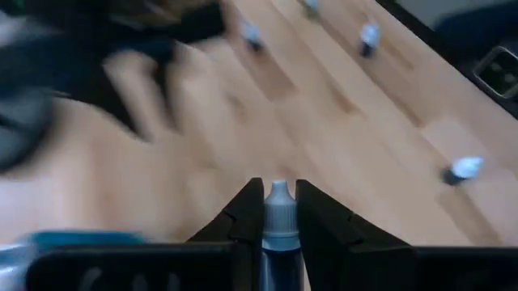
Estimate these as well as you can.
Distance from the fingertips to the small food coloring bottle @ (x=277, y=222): 0.02 m.
